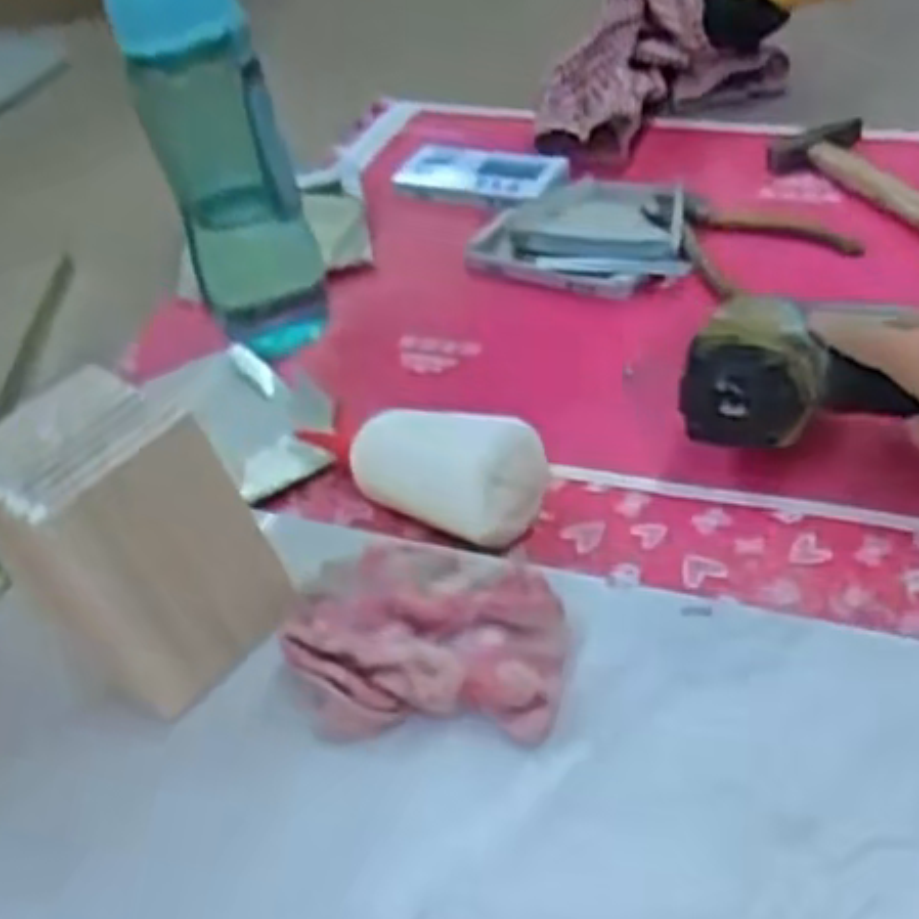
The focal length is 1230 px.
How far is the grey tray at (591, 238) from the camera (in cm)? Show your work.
Edge pixels: (465, 252), (690, 268)
Physical size: about 15.3 cm
Apparent size = sqrt((690 - 465)^2 + (268 - 252)^2) = 226 px
Distance from the camera = focal length * physical size / apparent size = 1230 * 15.3 / 226 = 83.3 cm
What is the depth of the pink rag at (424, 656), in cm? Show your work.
Edge pixels: (280, 643), (570, 643)
Physical size: about 13.1 cm
Apparent size = 570 - 280 = 290 px
Distance from the camera = focal length * physical size / apparent size = 1230 * 13.1 / 290 = 55.6 cm
